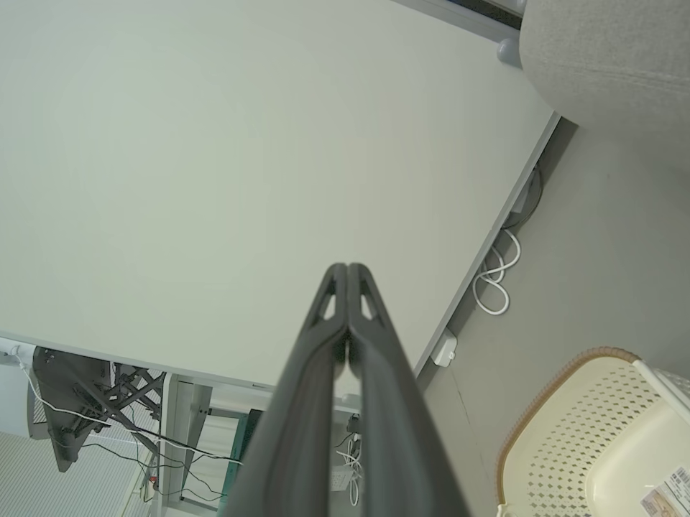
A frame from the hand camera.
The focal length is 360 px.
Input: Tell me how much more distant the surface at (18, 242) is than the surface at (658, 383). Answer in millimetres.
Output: approx. 455 mm
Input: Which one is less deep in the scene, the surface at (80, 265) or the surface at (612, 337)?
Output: the surface at (612, 337)
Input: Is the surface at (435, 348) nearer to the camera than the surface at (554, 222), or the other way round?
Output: the surface at (554, 222)
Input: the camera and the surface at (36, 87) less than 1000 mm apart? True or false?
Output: true
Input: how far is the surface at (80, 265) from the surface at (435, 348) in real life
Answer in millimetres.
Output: approx. 920 mm
